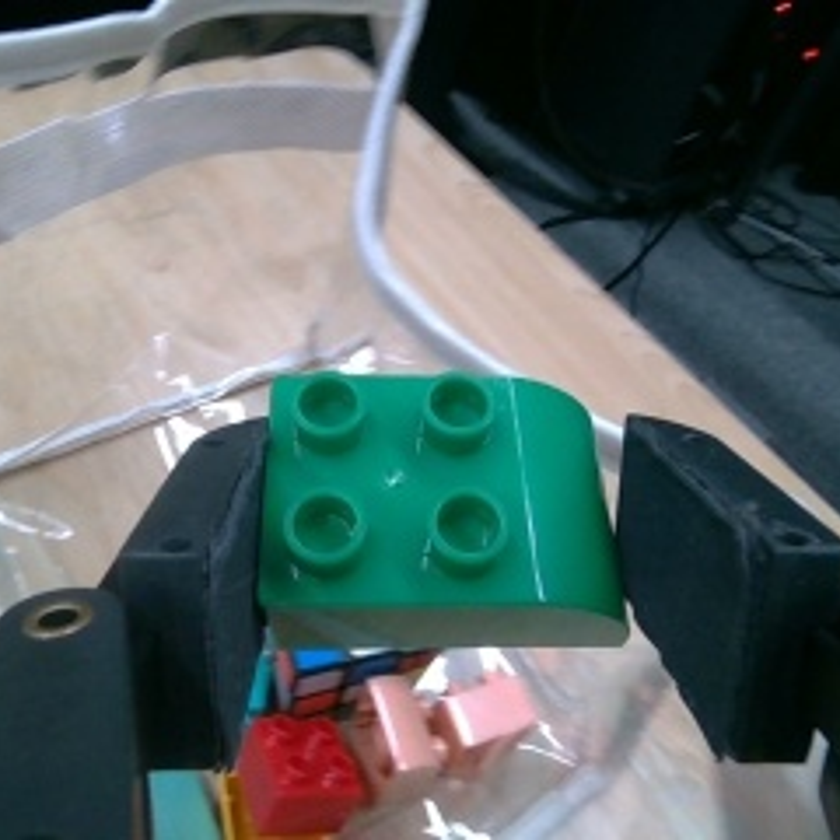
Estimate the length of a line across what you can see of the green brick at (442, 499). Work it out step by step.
True size: about 3.3 cm
Edges: (442, 376), (442, 645)
Apparent size = 645 - 376 = 269 px
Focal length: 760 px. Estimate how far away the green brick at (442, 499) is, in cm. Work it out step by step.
Depth = focal length * true size / apparent size = 760 * 3.3 / 269 = 9.3 cm
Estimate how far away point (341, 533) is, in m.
0.091
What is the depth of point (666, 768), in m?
0.308
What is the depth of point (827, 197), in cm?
197.3
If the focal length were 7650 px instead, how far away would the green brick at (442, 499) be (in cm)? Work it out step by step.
Depth = focal length * true size / apparent size = 7650 * 3.3 / 269 = 93.8 cm
